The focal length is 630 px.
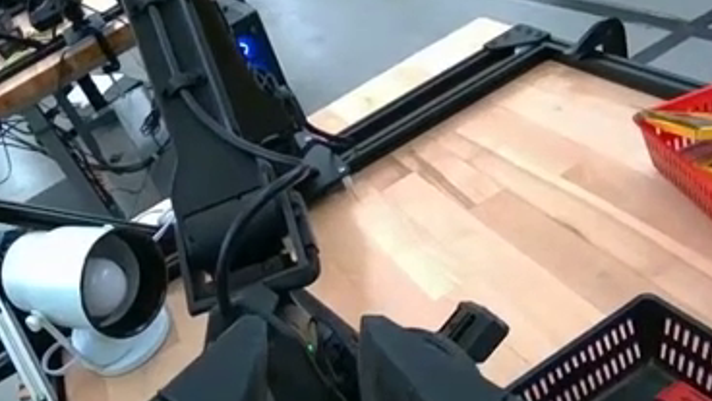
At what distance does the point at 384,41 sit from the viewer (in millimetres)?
3172

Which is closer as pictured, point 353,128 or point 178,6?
point 178,6

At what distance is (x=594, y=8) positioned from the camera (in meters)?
2.739

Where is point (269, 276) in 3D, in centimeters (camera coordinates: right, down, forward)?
(-4.9, 4.2, 34.8)

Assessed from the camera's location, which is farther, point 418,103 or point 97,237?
point 418,103

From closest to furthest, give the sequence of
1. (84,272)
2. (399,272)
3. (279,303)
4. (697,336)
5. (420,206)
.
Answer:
(279,303)
(697,336)
(84,272)
(399,272)
(420,206)

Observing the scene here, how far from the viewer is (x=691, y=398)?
0.448 m

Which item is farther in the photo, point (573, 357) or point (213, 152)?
point (573, 357)

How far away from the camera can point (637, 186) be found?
63.0cm

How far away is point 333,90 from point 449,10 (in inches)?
28.61

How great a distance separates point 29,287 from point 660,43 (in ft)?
7.712

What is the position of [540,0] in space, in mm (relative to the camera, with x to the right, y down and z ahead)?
(792, -870, 2959)

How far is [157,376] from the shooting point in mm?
628

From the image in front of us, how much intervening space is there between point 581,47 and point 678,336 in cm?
44.6

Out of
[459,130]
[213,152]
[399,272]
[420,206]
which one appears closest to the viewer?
[213,152]

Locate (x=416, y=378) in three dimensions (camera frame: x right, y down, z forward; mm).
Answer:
(8, 23, 82)

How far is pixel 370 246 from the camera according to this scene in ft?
2.243

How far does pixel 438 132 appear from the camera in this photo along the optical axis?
80.9 centimetres

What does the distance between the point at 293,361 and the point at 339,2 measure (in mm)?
3682

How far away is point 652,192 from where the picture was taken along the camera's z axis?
61.9cm

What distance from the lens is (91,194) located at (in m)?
1.964

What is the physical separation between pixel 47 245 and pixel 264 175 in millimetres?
339

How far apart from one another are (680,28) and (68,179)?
217.9cm
